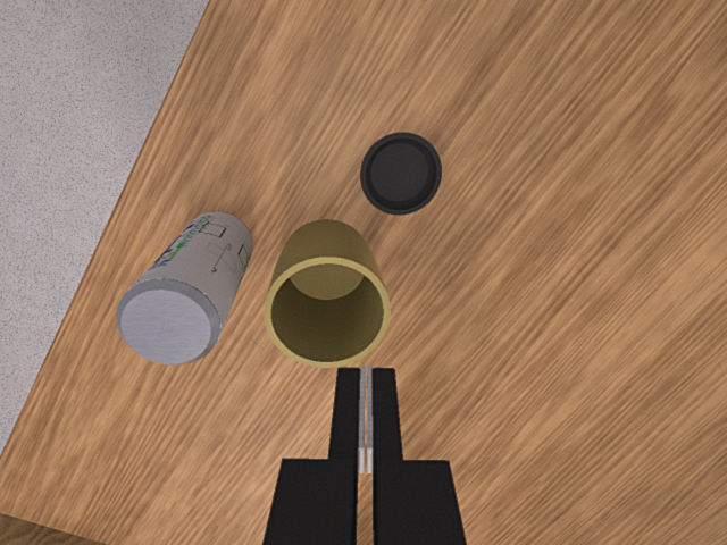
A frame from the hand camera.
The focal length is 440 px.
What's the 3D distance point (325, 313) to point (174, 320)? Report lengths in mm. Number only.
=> 146
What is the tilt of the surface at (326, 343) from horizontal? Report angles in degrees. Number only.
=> 89
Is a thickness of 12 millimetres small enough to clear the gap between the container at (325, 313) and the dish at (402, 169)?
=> Yep
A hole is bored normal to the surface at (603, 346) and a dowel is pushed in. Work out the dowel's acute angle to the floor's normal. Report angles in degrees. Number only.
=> 0
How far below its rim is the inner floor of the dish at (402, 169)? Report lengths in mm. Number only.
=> 9
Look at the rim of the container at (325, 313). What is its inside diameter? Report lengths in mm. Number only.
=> 73
